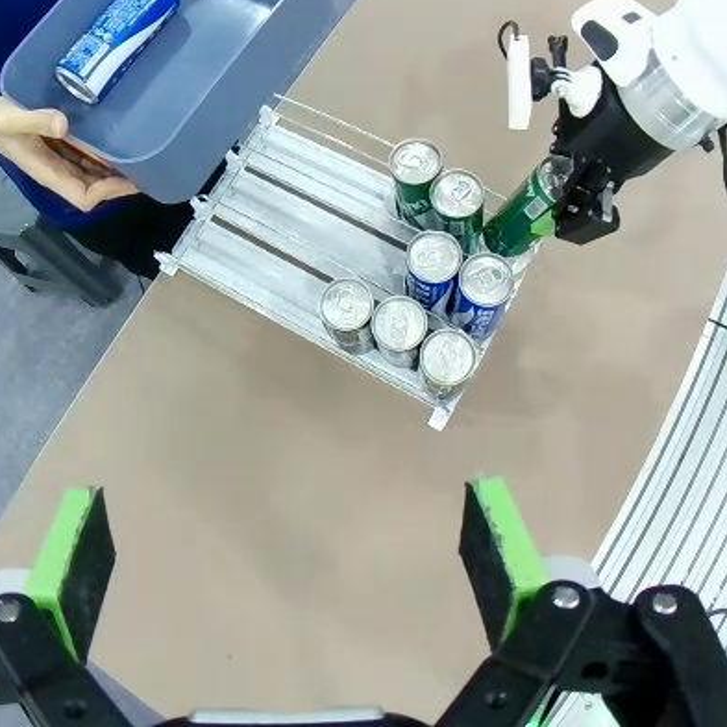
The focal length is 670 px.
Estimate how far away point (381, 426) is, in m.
0.701
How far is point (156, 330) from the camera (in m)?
0.775
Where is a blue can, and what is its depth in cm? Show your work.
Location: (489, 278)
Edges: (457, 291), (508, 303)
Size in pixels = √((508 − 457)² + (303 − 291)²) = 52 px
True size ≈ 4.7 cm
Distance = focal length × true size / size in pixels = 670 × 4.7 / 52 = 60.6 cm
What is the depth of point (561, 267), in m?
0.717
